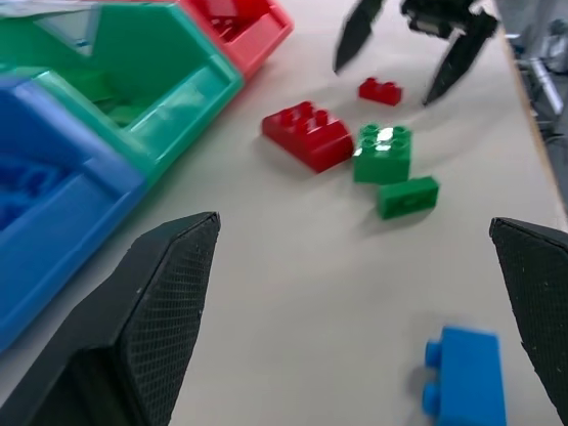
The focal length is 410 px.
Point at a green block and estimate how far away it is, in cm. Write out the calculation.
Position in the image: (383, 151)
Endpoints: (354, 152), (411, 156)
Apparent span = √((411 - 354)² + (156 - 152)²) = 57 px
Real span ≈ 3.1 cm
Depth = focal length × real span / apparent span = 410 × 3.1 / 57 = 22.3 cm
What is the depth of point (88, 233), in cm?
17.2
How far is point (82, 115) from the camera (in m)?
0.189
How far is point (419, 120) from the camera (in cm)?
28.3
